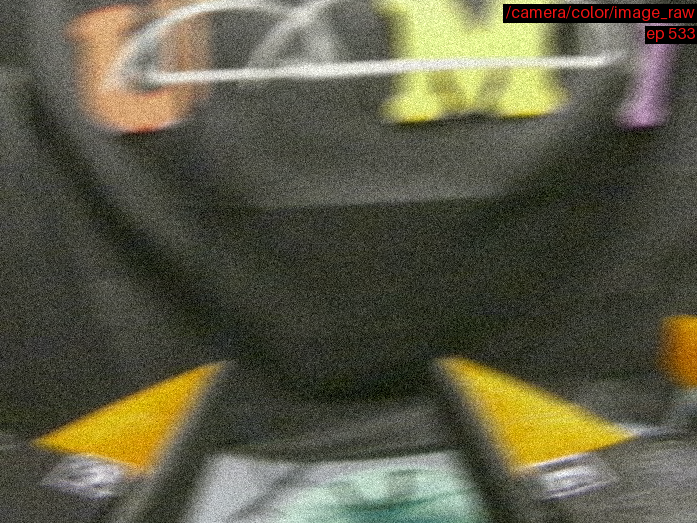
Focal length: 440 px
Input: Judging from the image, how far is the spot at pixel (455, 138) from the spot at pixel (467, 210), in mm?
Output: They're about 156 mm apart.
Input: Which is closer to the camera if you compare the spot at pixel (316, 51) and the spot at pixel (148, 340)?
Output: That would be the spot at pixel (316, 51).
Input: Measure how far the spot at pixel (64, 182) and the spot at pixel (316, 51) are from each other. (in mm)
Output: My estimate is 619 mm.
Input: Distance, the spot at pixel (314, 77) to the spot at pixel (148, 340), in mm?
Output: It comes to 774 mm.
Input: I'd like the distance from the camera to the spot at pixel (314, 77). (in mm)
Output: The camera is 715 mm from the spot at pixel (314, 77).
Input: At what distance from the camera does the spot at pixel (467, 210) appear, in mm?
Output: About 782 mm.
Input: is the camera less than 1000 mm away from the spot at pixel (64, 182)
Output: yes
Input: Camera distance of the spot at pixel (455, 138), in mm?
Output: It's roughly 742 mm from the lens.
